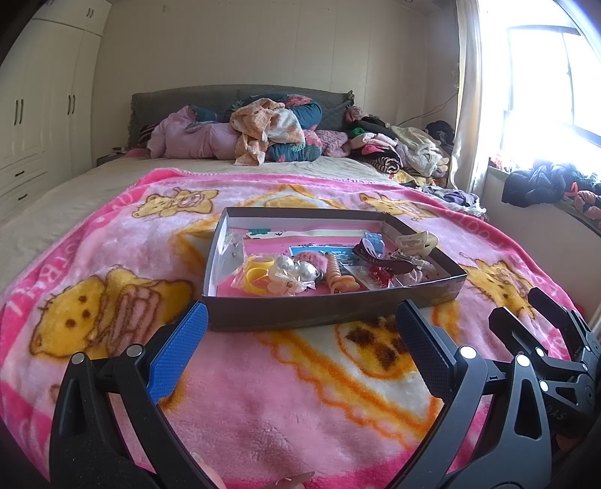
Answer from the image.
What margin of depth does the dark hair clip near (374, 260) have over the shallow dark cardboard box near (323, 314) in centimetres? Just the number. 7.0
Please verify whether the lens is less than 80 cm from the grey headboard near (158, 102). Nope.
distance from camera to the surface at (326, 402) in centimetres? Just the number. 14.0
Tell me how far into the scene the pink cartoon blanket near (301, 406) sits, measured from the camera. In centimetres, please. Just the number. 13.5
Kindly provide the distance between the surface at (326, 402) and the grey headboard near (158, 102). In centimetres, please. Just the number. 241.2
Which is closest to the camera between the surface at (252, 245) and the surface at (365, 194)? surface at (252, 245)
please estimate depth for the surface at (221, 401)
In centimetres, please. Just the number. 12.9
